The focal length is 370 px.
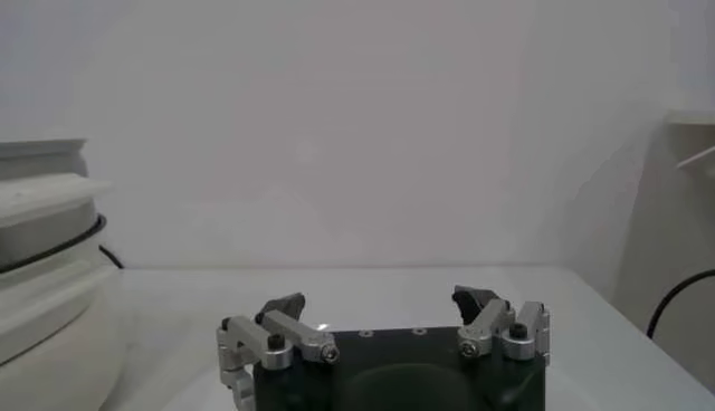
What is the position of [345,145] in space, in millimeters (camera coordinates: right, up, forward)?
(-22, 97, 538)

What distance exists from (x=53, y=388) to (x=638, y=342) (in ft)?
1.659

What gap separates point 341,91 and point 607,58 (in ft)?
1.155

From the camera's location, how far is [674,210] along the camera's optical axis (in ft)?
1.703

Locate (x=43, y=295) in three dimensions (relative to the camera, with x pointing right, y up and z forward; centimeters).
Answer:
(-19.0, -5.0, 21.8)

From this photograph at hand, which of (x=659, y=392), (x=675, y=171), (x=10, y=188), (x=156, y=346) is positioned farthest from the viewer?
(x=675, y=171)

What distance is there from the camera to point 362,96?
0.515 metres

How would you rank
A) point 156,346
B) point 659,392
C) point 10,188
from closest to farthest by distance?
point 10,188 → point 659,392 → point 156,346

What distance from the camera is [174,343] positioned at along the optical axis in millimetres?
401

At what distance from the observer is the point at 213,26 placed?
1.659 ft

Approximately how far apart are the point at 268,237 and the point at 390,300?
232 mm

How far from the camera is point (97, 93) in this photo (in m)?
0.546

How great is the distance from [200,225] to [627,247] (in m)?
0.662

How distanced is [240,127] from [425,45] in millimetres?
286

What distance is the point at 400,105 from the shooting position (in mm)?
515

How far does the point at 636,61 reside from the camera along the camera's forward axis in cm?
47.2

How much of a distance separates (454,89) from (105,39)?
502mm

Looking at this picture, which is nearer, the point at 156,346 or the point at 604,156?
the point at 156,346

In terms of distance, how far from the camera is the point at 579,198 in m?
0.532

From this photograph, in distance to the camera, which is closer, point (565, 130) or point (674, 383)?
point (674, 383)

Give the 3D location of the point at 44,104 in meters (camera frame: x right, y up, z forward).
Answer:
(-0.485, 0.165, 0.557)

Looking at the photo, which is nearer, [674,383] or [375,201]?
[674,383]

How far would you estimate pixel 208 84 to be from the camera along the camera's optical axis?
20.81 inches
